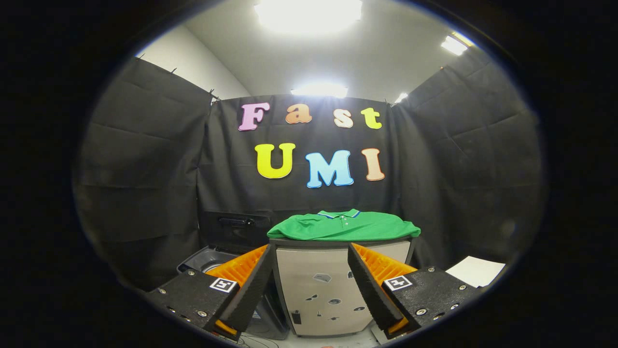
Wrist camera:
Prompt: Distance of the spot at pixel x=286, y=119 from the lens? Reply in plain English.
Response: That's 127.6 centimeters.

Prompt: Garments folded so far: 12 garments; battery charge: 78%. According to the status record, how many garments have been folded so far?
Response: 12 garments

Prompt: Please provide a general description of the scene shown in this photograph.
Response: A wide-angle view shows a space enclosed by dark curtains, with large colourful letters mounted on the rear one. A green garment with a collar lies on top of a pale, box-like unit. Two gripper fingers with orange parts extend into the view from below.

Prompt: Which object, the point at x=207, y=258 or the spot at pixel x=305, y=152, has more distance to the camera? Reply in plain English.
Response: My answer is the spot at pixel x=305, y=152.

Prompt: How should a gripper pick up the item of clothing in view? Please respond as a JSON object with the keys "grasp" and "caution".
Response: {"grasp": "Pinch a fold of the fabric gently and lift it slowly.", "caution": "Avoid pulling hard on the collar or dragging the fabric off the edge."}

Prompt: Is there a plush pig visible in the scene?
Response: No, there is no plush pig visible.

